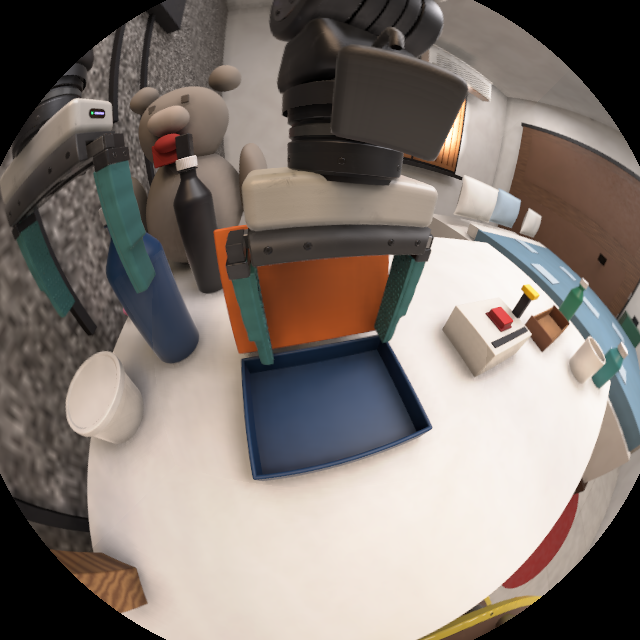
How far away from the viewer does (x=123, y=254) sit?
97 millimetres

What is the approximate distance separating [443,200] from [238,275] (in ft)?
10.38

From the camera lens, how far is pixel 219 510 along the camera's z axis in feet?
0.40

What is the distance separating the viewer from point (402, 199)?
0.319 feet

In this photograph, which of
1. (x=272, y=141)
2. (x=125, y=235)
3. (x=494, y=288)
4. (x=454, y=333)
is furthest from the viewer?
(x=272, y=141)

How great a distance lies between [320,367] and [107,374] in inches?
9.60

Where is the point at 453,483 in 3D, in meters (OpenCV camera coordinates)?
(0.132, 0.162, 0.138)

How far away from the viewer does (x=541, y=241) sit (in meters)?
1.56

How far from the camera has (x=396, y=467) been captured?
6.23 inches

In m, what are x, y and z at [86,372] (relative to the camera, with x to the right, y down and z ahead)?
(-0.271, 0.061, 0.135)

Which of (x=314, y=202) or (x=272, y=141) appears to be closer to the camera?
(x=314, y=202)

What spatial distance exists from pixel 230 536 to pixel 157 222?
1.470ft

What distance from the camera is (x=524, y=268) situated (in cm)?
72.7

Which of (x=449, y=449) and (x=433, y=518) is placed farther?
(x=449, y=449)

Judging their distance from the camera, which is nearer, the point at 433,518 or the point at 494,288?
the point at 433,518

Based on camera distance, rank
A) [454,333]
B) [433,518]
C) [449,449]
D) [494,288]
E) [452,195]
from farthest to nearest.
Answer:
[452,195]
[494,288]
[454,333]
[449,449]
[433,518]

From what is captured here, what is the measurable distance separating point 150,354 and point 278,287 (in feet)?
0.72

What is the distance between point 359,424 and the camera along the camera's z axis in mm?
188

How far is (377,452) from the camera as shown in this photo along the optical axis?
5.87 inches

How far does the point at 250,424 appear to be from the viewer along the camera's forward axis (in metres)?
0.16

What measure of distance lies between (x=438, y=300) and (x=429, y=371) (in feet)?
0.52

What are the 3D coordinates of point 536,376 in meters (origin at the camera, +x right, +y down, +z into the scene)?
(0.362, 0.094, 0.217)

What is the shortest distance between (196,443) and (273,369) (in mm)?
118
